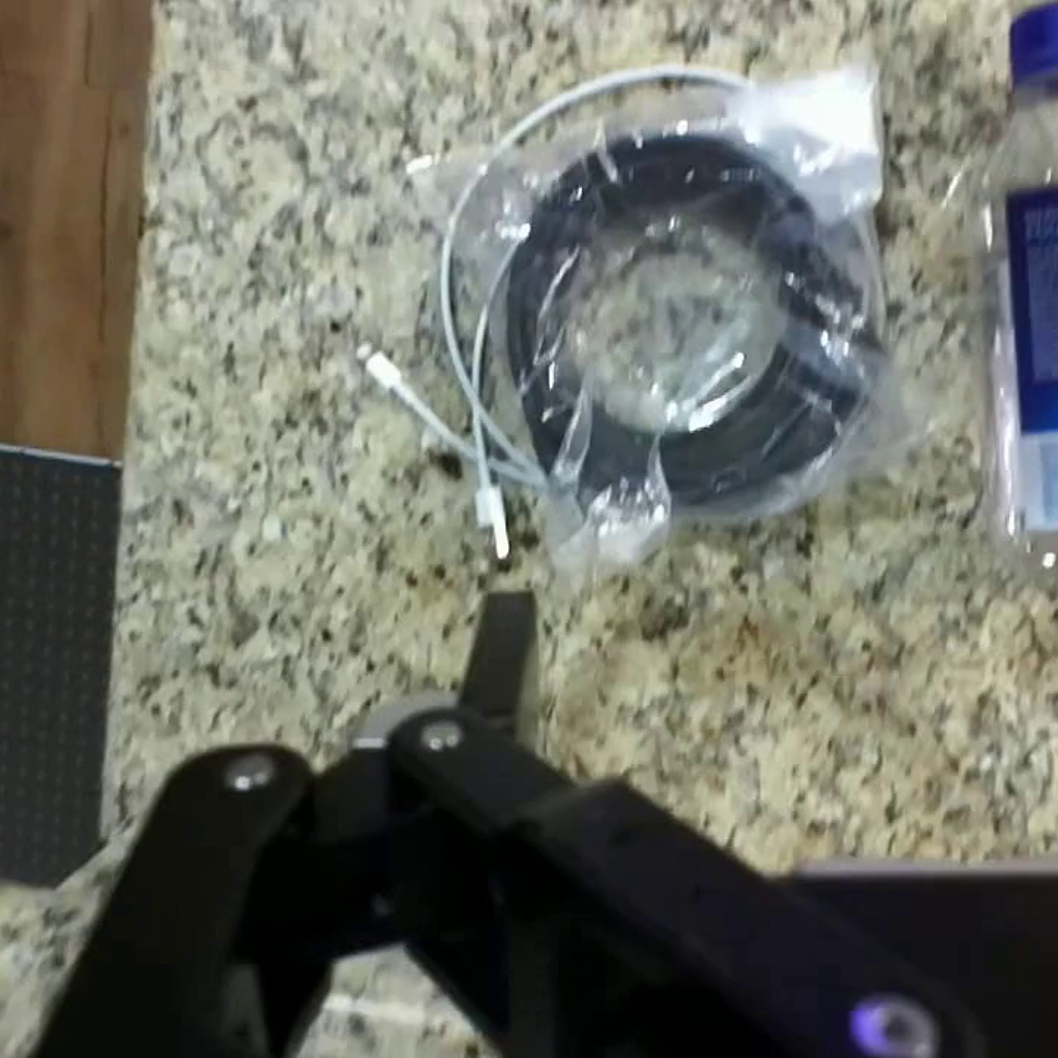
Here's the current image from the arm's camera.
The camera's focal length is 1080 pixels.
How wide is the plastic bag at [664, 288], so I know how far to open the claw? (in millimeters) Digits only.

161

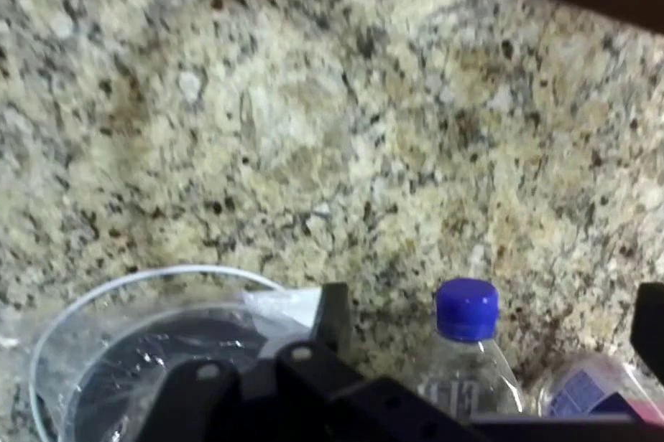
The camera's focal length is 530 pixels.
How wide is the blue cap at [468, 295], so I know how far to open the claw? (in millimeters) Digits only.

29

